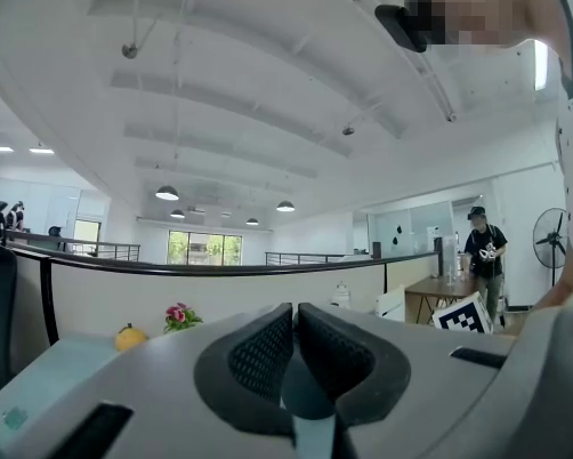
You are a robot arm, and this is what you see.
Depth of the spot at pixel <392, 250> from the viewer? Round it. Approx. 484 centimetres.
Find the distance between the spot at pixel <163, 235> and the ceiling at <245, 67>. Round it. Approx. 558 centimetres.
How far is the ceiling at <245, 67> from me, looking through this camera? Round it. Approx. 194 centimetres.
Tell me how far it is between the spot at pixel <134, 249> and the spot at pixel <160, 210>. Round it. Approx. 162 centimetres.
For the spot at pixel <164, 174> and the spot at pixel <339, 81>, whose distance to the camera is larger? The spot at pixel <164, 174>.
